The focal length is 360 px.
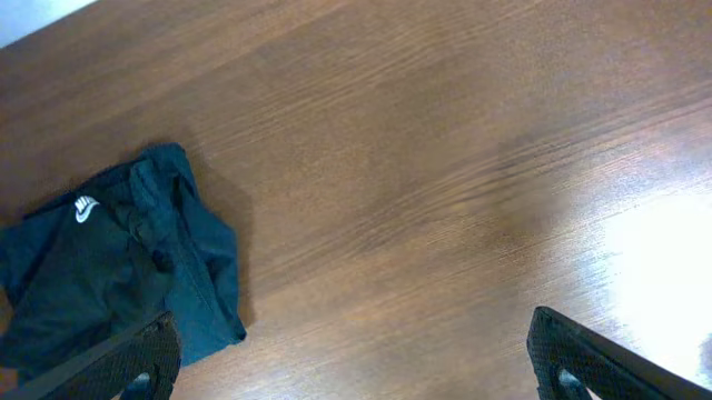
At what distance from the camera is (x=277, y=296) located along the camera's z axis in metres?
0.422

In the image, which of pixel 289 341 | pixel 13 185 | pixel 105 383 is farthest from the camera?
pixel 13 185

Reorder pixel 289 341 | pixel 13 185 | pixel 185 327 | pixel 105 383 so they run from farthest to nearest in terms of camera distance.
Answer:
pixel 13 185, pixel 289 341, pixel 185 327, pixel 105 383

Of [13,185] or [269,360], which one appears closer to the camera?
[269,360]

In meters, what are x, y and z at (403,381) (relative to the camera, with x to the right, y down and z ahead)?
(0.051, 0.205, 0.407)

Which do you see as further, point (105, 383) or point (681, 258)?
point (681, 258)

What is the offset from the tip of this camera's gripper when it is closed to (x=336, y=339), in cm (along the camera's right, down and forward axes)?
(-2.4, 12.6, 31.9)

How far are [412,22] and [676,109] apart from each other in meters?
0.302

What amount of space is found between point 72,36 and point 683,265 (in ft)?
2.509

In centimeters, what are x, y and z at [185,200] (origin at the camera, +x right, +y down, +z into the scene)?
(-19.4, 0.0, 40.4)

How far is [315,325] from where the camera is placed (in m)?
0.417

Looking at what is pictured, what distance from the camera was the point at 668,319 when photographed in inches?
15.07

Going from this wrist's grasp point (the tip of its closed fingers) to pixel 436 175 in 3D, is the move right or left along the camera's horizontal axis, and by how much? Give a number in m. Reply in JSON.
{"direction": "right", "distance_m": 0.090}

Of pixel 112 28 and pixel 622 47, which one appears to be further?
pixel 112 28

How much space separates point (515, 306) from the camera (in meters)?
0.397

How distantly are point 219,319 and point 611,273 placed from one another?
42.5 centimetres

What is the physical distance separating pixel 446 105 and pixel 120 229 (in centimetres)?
38.5

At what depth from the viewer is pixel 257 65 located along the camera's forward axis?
1.409 ft

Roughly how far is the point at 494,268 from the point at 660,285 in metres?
0.175

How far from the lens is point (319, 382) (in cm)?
41.5

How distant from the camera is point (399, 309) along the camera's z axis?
16.10 inches

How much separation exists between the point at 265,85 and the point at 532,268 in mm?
370

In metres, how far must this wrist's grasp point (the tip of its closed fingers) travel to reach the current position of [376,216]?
0.319

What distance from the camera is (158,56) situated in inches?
17.37

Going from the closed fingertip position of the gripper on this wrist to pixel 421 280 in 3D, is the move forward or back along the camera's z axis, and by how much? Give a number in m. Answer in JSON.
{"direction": "forward", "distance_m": 0.312}

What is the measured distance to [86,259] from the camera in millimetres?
381

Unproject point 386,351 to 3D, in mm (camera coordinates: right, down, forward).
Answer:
(33, 172, 409)
